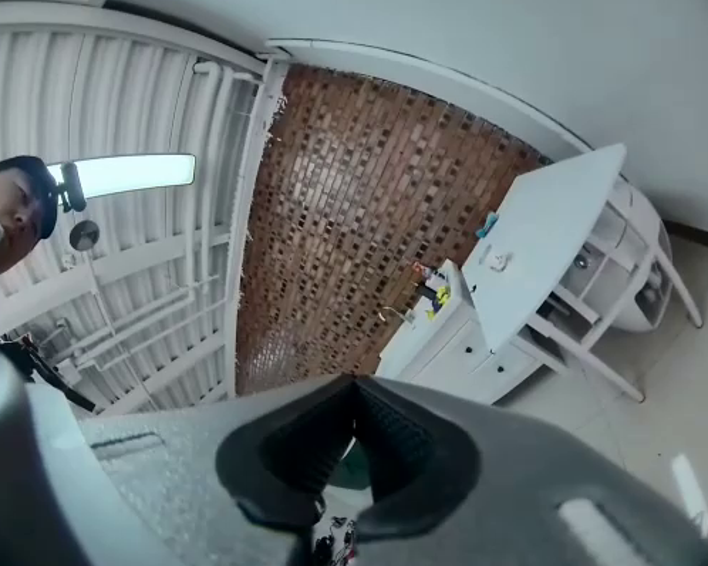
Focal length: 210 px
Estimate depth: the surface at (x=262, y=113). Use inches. 53.0 in
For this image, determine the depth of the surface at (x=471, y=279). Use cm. 92.9 cm
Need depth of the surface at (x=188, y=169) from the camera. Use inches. 43.1 in
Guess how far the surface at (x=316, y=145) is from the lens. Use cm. 135.3 cm
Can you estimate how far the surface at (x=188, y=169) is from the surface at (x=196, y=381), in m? 3.463 m
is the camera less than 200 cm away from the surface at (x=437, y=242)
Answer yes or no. yes
